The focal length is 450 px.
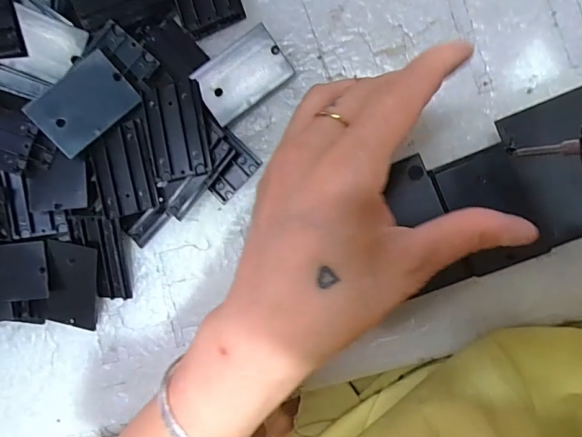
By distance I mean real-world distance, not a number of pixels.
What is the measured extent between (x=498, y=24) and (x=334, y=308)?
0.646ft

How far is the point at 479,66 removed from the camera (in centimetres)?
25.3

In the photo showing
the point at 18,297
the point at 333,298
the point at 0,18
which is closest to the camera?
the point at 333,298

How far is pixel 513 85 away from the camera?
25.0 cm

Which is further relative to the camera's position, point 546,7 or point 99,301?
point 99,301

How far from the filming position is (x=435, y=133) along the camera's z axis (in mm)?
255

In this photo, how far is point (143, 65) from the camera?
0.887 feet

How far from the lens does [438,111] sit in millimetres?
256

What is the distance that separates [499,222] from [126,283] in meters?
0.220

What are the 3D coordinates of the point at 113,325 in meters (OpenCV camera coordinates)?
(-0.116, 0.070, 0.291)

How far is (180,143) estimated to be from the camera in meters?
0.261

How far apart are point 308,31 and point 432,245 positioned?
0.533 ft

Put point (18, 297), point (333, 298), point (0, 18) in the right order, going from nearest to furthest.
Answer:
1. point (333, 298)
2. point (0, 18)
3. point (18, 297)

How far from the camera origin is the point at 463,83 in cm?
25.5

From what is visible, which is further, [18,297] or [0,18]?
[18,297]

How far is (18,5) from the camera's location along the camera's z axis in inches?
10.16

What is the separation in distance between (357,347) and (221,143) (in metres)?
0.144

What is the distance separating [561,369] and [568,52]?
16.9cm

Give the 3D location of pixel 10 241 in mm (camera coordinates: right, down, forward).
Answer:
(-174, 14, 277)

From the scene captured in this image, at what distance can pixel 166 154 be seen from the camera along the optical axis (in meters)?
0.263

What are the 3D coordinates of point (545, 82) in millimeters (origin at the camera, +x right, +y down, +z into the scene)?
(141, -75, 246)

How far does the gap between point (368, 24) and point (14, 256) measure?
0.852ft

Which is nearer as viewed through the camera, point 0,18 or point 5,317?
point 0,18
